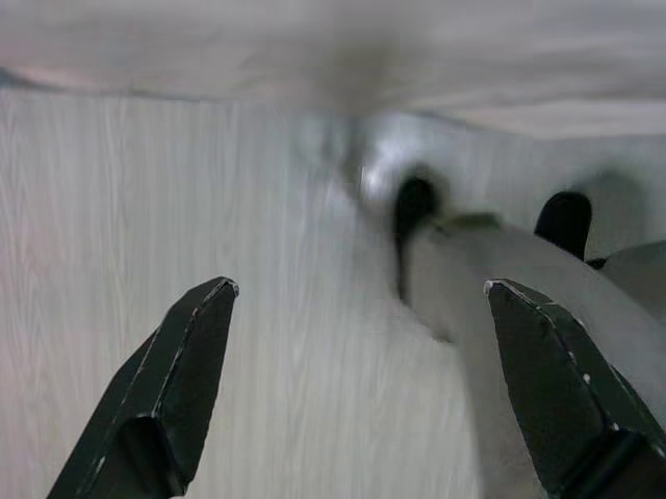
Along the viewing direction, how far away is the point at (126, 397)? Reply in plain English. The range from the camera to the point at (126, 397) is 6.8 cm.
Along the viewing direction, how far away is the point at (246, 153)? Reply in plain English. The range from the camera to the point at (246, 153) is 63.1 cm.
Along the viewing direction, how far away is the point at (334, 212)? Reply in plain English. The range from the camera to the point at (334, 212) is 64.2 cm.
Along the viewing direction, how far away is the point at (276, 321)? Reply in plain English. The range from the camera to the point at (276, 321) is 69.6 cm.
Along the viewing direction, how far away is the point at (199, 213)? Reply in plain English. The range from the camera to the point at (199, 213) is 66.0 cm.
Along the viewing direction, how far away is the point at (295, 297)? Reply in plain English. The range from the camera to the point at (295, 297) is 68.2 cm.
